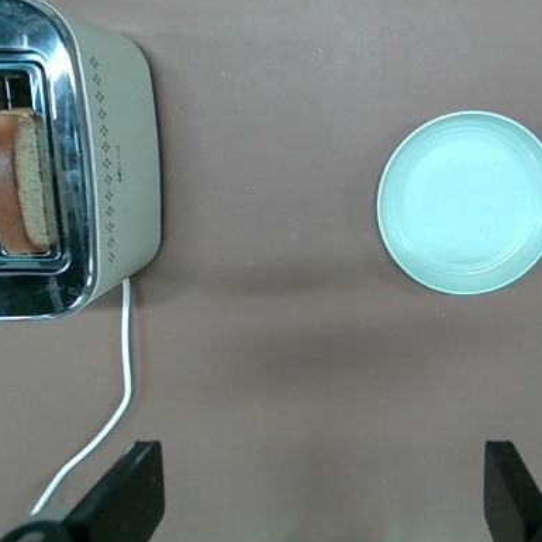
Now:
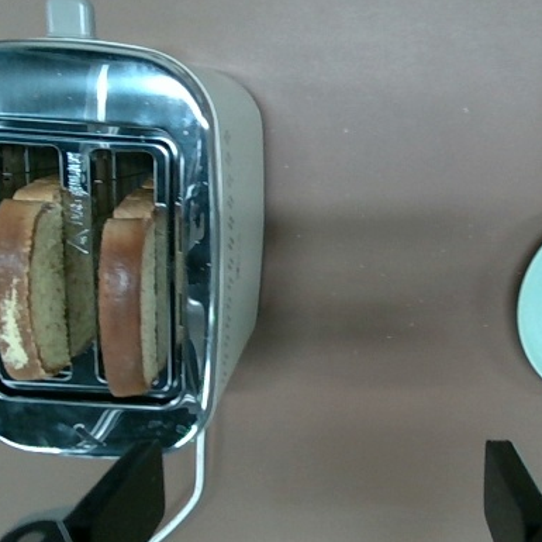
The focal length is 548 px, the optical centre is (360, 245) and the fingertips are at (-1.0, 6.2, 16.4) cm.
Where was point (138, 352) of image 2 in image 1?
[20, 214]
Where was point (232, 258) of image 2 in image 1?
[110, 160]
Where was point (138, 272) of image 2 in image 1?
[13, 150]
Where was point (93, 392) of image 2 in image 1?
out of view
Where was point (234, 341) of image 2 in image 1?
[124, 236]
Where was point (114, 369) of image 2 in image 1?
[2, 226]
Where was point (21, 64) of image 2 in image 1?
out of view
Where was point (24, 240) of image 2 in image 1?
out of view
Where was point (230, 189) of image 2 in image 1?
[100, 103]
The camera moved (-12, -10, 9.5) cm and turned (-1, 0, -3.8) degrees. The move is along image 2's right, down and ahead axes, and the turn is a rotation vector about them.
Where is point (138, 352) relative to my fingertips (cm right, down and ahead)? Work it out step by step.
In image 1: (20, 214)
Lens distortion: small
With the camera's turn undone = (20, 214) rotated by (1, 0, 3.8) degrees = (23, 182)
Shift in y = 182 - 352 = -170 px
Pixels from centre = 182 - 245 = -63 px
Depth = (focal length * move down - pixels from centre * move ahead) / shift = (548 * (-10) - (-63) * 9.5) / (-170) = (-5480 - (-598.5)) / (-170) = -4881.5 / (-170) = 28.7 cm
Right of the camera = (x - centre x) * depth / focal length = (138 - 360) * 28.7 / 548 = -11.6 cm
Down from the camera = (y - centre y) * depth / focal length = (352 - 245) * 28.7 / 548 = 5.6 cm
Offset = (right, down, depth) - fingertips = (-11.6, 5.6, 28.7) - (-1.0, 6.2, 16.4) = (-10.6, -0.6, 12.3) cm
Is that point where the fingertips would close? no
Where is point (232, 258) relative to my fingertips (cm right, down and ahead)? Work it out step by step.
In image 1: (110, 160)
Lens distortion: small
With the camera's turn undone = (110, 160) rotated by (1, 0, 3.8) degrees = (116, 134)
Shift in y = 134 - 258 = -124 px
Pixels from centre = 134 - 245 = -111 px
Depth = (focal length * move down - pixels from centre * move ahead) / shift = (548 * (-10) - (-111) * 9.5) / (-124) = (-5480 - (-1054.5)) / (-124) = -4425.5 / (-124) = 35.7 cm
Right of the camera = (x - centre x) * depth / focal length = (232 - 360) * 35.7 / 548 = -8.3 cm
Down from the camera = (y - centre y) * depth / focal length = (258 - 245) * 35.7 / 548 = 0.8 cm
Offset = (right, down, depth) - fingertips = (-8.3, 0.8, 35.7) - (-1.0, 6.2, 16.4) = (-7.3, -5.4, 19.3) cm
Is that point where the fingertips would close? no
